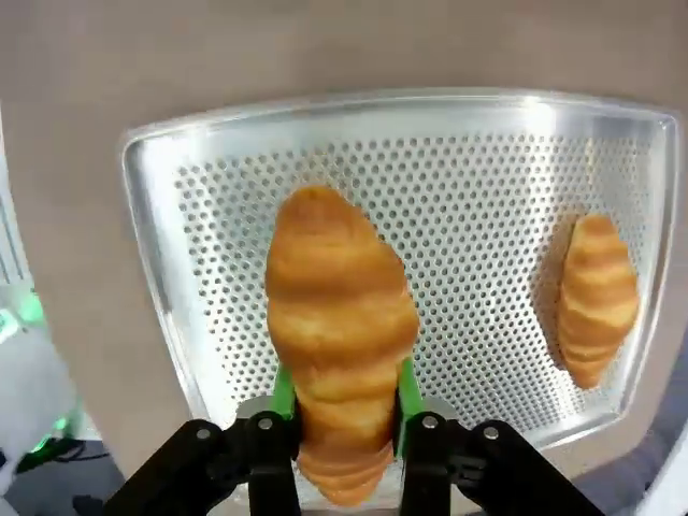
Pixel (x=333, y=280) sits 11.3 cm from the camera.
As far as I can tell, pixel (x=177, y=24) is 18.2 cm from the camera.
The distance from the camera to pixel (x=556, y=263) comes out to 25.7 cm.
The real-world distance between pixel (x=333, y=280) and pixel (x=255, y=257) is approximately 13.2 cm.
The photo places pixel (x=255, y=257) at a depth of 23.4 cm.
